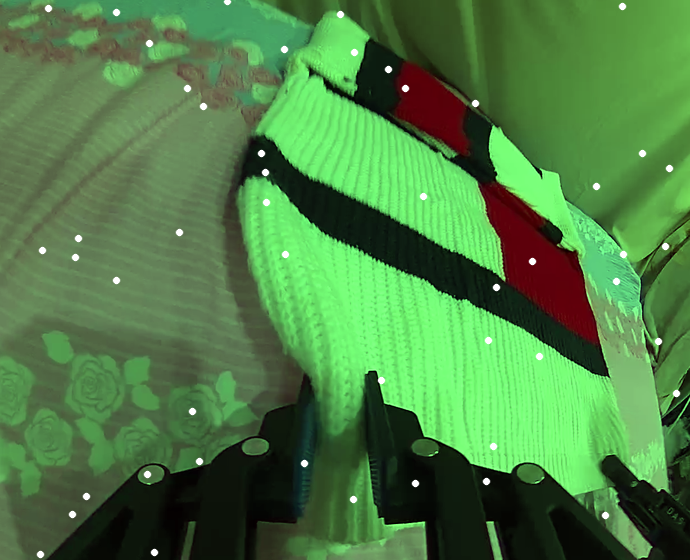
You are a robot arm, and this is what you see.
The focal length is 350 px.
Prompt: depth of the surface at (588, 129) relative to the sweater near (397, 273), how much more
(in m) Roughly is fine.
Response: ~0.31 m.

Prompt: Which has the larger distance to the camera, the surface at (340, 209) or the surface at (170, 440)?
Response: The surface at (340, 209).

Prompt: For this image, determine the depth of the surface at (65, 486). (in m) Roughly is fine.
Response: ~0.06 m.

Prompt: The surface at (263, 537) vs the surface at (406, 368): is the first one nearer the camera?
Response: Yes.

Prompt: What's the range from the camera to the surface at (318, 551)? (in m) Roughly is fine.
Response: ~0.09 m.

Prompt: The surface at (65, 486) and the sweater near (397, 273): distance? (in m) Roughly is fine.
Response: ~0.17 m.

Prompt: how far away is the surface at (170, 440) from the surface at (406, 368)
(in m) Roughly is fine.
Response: ~0.10 m.

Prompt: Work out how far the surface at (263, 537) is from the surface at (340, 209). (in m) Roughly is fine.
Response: ~0.15 m.

